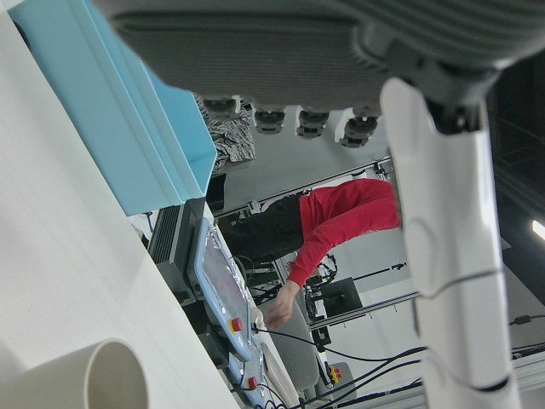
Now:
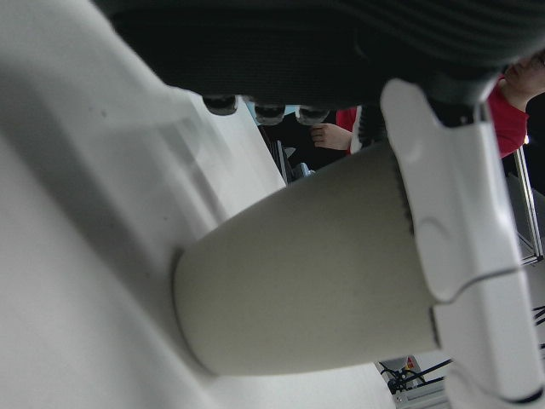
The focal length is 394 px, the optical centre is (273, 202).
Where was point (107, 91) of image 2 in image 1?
out of view
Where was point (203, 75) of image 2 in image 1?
on the gripper
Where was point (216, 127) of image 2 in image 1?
[50, 259]
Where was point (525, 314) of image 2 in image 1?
on the gripper
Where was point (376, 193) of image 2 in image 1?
out of view
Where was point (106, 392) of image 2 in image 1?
out of view
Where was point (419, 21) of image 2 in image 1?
on the gripper
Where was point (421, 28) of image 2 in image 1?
on the gripper
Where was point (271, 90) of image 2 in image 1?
on the gripper
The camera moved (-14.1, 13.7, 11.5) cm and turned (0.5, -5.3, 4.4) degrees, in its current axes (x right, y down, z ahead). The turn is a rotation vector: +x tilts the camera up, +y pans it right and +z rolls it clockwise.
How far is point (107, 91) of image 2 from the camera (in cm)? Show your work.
Same point in image 1: out of view, so can't triangulate
Estimated depth ≈ 16.4 cm
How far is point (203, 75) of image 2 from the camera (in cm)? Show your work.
Same point in image 1: it moves with the camera, so can't triangulate
Estimated depth ≈ 8.9 cm
